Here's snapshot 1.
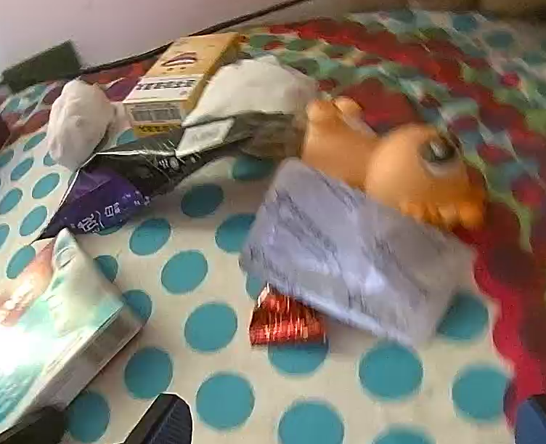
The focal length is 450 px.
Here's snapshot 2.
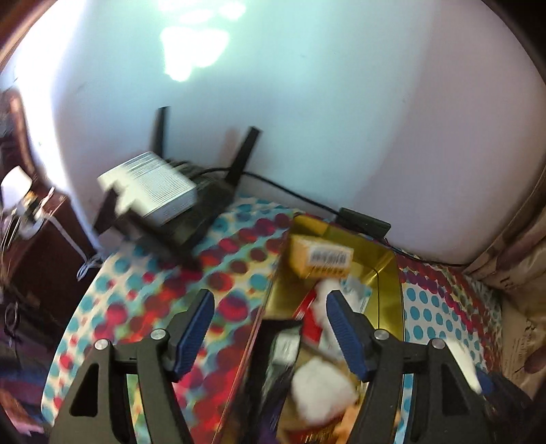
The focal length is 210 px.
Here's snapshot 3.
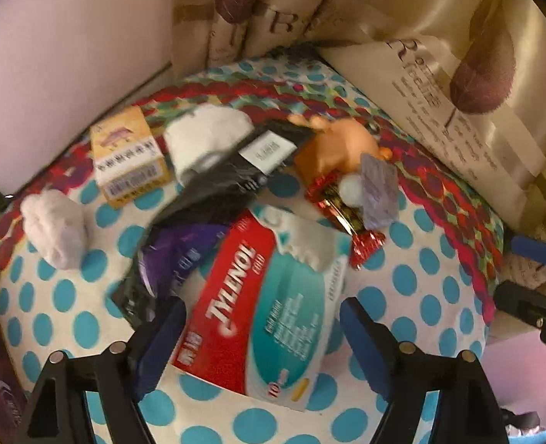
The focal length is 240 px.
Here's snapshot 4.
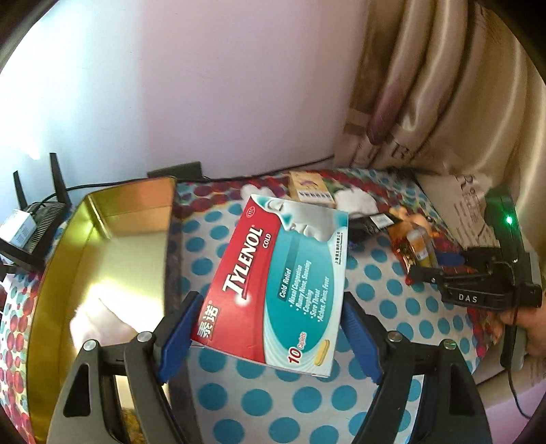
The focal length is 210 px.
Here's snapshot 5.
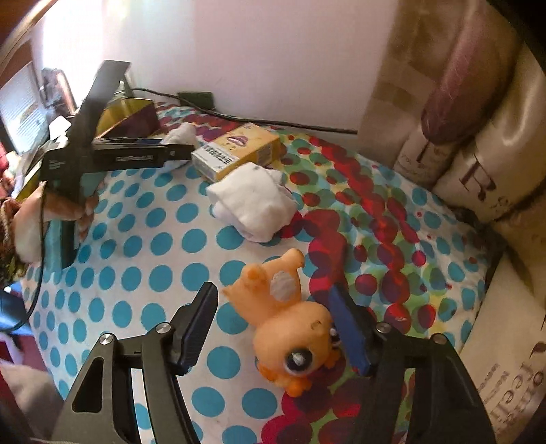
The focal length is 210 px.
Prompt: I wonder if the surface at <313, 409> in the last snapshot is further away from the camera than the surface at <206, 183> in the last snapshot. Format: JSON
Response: {"answer": false}

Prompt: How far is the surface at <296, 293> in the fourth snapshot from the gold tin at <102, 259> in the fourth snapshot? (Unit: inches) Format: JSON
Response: {"answer_in": 9.6}

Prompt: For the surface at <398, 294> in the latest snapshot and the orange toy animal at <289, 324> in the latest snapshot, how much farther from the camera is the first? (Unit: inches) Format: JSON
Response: {"answer_in": 2.0}

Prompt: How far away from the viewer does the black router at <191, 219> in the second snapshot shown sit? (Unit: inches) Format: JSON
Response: {"answer_in": 9.3}

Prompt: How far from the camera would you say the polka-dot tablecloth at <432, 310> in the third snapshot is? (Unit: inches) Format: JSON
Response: {"answer_in": 5.5}

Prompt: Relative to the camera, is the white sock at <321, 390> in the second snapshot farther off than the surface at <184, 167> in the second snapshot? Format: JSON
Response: {"answer": false}

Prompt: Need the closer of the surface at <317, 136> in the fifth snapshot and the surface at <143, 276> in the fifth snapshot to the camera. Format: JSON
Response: {"answer": "surface at <143, 276> in the fifth snapshot"}

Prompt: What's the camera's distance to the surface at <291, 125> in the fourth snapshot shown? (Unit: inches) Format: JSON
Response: {"answer_in": 13.3}

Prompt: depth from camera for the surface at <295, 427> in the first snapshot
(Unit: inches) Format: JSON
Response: {"answer_in": 5.9}

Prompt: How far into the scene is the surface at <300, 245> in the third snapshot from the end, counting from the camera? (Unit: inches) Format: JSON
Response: {"answer_in": 5.1}

